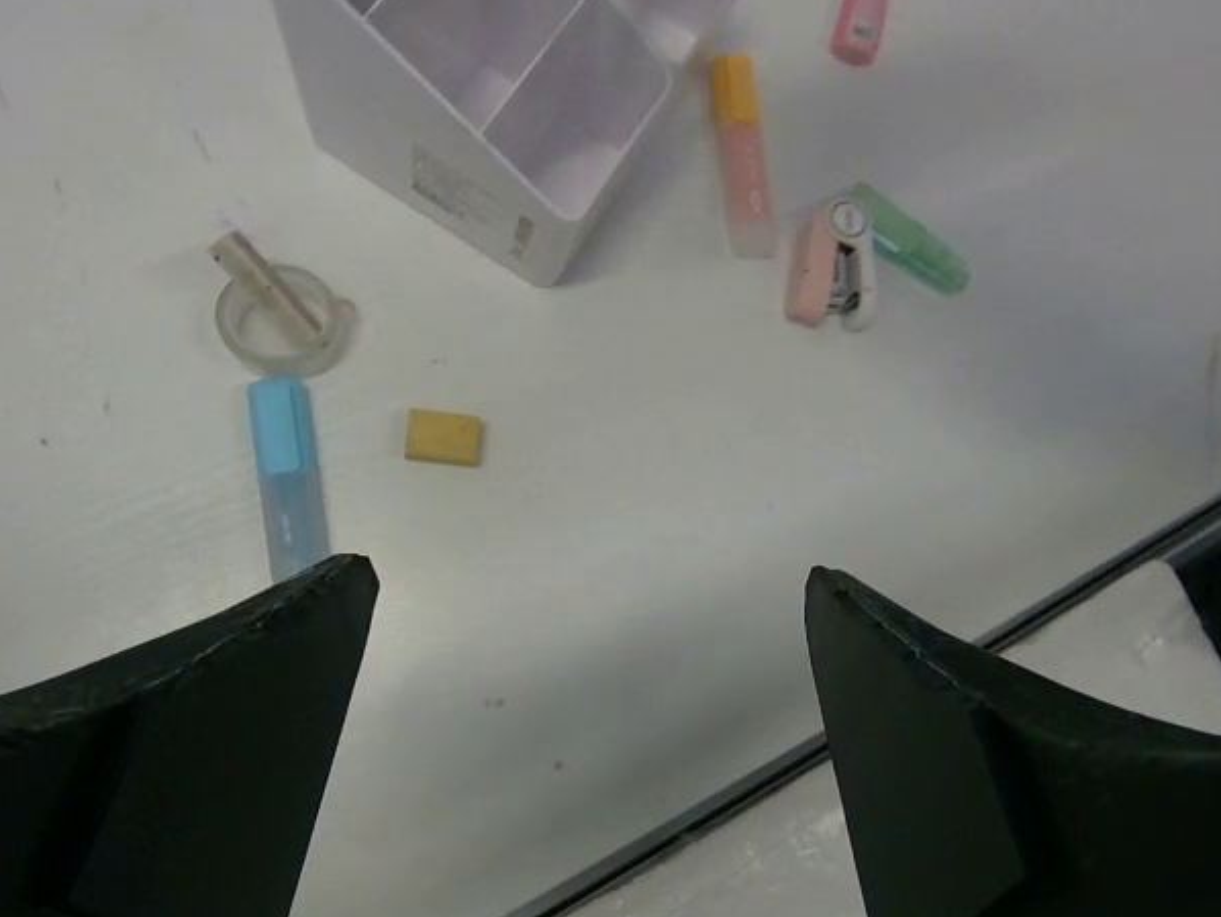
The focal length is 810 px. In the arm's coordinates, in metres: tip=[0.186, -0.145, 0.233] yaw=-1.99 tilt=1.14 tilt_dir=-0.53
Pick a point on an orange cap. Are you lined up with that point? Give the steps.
Orange cap: pixel (736, 105)
Where the gripper would land if it went straight down: (484, 642)
Error right in the image ≈ 0.118 m
Error up in the image ≈ 0.286 m
Image right, in the arm's axes = (cos(yaw), sin(yaw)) = (cos(-1.99), sin(-1.99)) = (-0.407, -0.913)
Image up, in the arm's axes = (-sin(yaw), cos(yaw)) = (0.913, -0.407)
Move = error right × image right + error up × image up = 0.118 × (-0.407, -0.913) + 0.286 × (0.913, -0.407) = (0.213, -0.224) m
Goal = tip + move = (0.186, -0.145) + (0.213, -0.224) = (0.399, -0.369) m
Length of the move = √(0.213² + (-0.224)²) = 0.309 m
Lined up (within 0.02 m)? 0.309 ≥ 0.02, so no
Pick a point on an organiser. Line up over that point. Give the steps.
Organiser: pixel (564, 72)
Where the gripper would land if it went straight down: (484, 642)
Error right in the image ≈ 0.017 m
Error up in the image ≈ 0.245 m
Image right, in the arm's axes = (cos(yaw), sin(yaw)) = (cos(-1.99), sin(-1.99)) = (-0.407, -0.913)
Image up, in the arm's axes = (-sin(yaw), cos(yaw)) = (0.913, -0.407)
Move = error right × image right + error up × image up = 0.017 × (-0.407, -0.913) + 0.245 × (0.913, -0.407) = (0.217, -0.115) m
Goal = tip + move = (0.186, -0.145) + (0.217, -0.115) = (0.403, -0.260) m
Length of the move = √(0.217² + (-0.115)²) = 0.246 m
Lined up already (within 0.02 m)? 0.246 ≥ 0.02, so no
